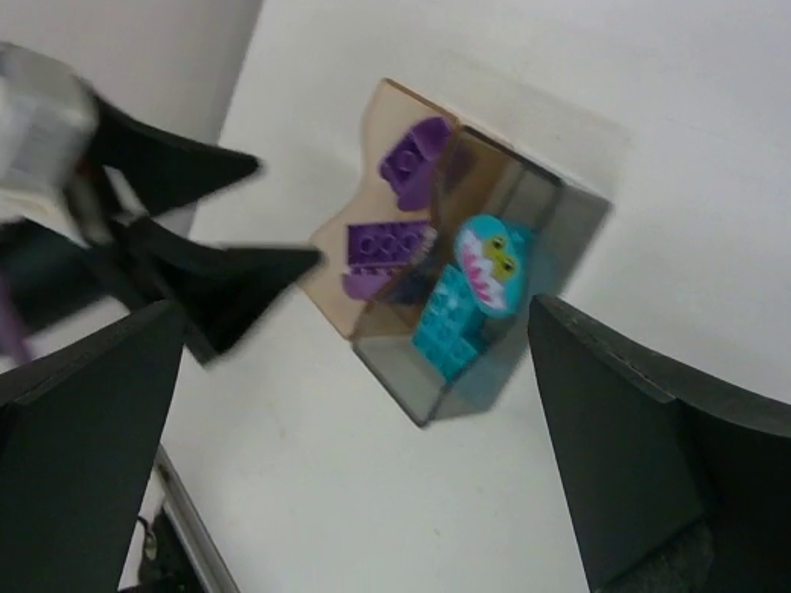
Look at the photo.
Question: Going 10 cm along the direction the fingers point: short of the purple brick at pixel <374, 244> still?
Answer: yes

